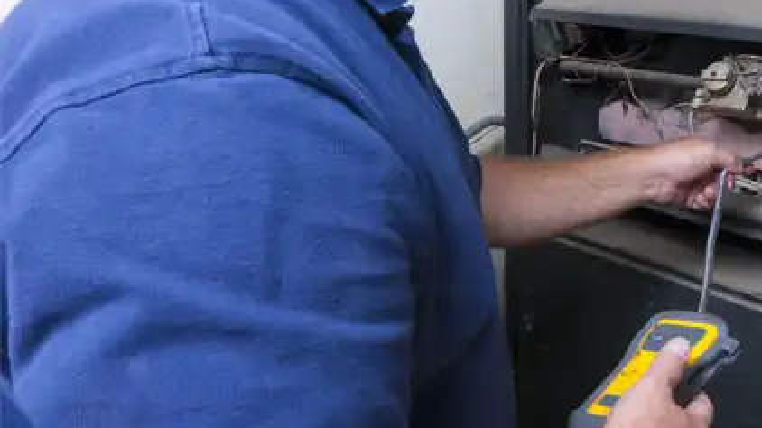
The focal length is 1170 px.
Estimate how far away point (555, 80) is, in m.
1.69
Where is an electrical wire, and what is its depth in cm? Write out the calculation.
Location: (537, 103)
Edges: (531, 154), (544, 58)
Size in pixels = √((544 − 531)² + (154 − 58)²) = 97 px
Real size ≈ 13.7 cm
Depth = focal length × real size / size in pixels = 1170 × 13.7 / 97 = 165.2 cm
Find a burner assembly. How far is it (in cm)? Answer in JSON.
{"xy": [728, 121], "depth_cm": 155.4}
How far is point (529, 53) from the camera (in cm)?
163.5
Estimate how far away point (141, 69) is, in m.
0.88
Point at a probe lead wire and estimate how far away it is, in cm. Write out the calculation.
Location: (712, 244)
Edges: (701, 313), (724, 168)
Size in pixels = √((724 − 701)² + (313 − 168)²) = 147 px
Real size ≈ 17.8 cm
Depth = focal length × real size / size in pixels = 1170 × 17.8 / 147 = 141.7 cm
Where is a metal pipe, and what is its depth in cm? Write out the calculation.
Location: (627, 74)
Edges: (560, 64), (703, 83)
Size in pixels = √((703 − 560)² + (83 − 64)²) = 144 px
Real size ≈ 19.9 cm
Depth = focal length × real size / size in pixels = 1170 × 19.9 / 144 = 161.7 cm
